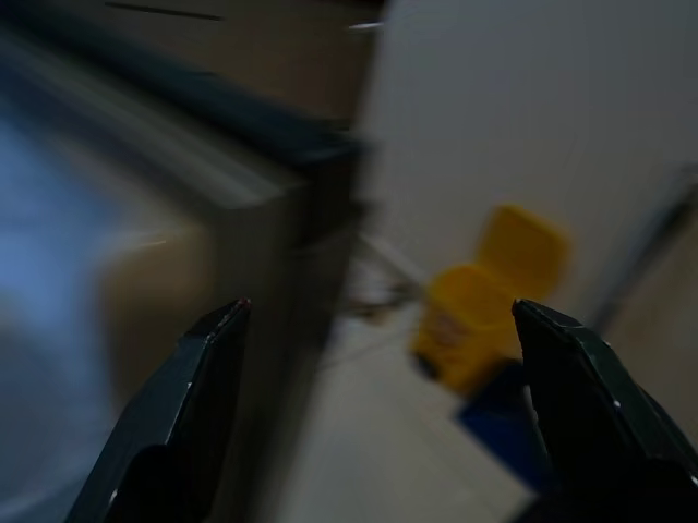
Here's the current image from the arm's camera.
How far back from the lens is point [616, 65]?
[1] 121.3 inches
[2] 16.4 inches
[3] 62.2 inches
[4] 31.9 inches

4

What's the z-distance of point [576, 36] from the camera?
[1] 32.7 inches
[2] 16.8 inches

1

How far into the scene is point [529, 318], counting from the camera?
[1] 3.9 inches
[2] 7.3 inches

1

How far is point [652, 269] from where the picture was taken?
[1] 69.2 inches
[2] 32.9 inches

2

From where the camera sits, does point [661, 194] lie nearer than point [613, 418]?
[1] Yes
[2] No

2

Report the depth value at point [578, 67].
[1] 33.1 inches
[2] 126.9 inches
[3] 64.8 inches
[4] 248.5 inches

1

